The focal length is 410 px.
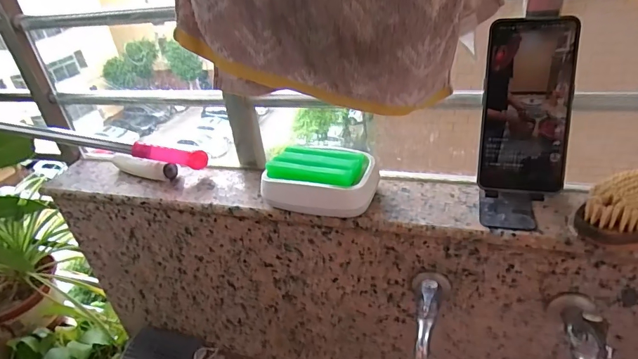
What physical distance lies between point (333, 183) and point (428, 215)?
0.113 meters

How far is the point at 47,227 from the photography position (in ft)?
2.767

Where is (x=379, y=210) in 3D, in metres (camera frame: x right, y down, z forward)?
(0.071, 0.036, 0.477)

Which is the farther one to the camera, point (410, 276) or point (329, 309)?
point (329, 309)

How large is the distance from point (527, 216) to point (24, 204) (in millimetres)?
782

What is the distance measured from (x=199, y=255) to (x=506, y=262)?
1.346 feet

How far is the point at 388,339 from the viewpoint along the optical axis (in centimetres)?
57.8

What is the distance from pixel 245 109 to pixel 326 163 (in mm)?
149

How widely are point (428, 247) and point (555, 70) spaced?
22.1cm

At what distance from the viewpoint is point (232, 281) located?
608mm

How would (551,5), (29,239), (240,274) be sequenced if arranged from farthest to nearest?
(29,239) → (240,274) → (551,5)

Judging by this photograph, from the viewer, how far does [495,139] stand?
1.328 feet

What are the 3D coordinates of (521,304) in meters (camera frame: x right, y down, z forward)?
(0.234, 0.144, 0.474)

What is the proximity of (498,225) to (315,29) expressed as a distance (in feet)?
0.905

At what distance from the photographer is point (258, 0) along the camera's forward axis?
1.268 feet

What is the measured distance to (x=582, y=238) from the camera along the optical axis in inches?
15.80

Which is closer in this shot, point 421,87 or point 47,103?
point 421,87

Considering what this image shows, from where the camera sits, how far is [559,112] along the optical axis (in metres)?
0.385

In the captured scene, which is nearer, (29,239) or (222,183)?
(222,183)

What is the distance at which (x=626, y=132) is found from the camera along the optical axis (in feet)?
2.154

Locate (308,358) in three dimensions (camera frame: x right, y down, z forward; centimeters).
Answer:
(-1.6, 28.7, 65.8)

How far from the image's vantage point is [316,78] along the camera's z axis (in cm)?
42.3

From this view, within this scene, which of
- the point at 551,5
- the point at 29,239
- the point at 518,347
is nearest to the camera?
the point at 551,5
